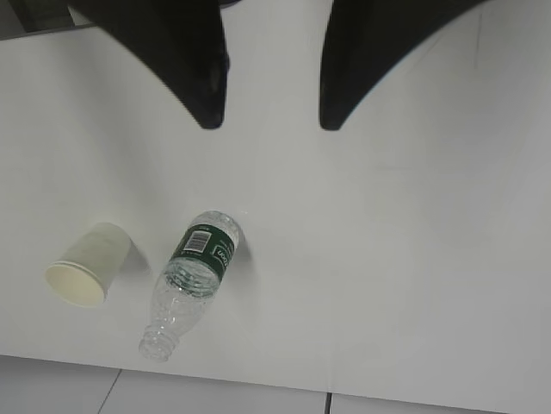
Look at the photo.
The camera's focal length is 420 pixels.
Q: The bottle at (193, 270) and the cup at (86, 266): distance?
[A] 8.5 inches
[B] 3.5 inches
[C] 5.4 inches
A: C
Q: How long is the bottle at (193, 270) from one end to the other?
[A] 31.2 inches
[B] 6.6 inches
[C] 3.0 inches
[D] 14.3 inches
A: B
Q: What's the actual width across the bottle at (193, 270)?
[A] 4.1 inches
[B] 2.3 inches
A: B
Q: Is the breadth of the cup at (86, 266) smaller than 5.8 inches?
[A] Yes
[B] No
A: A
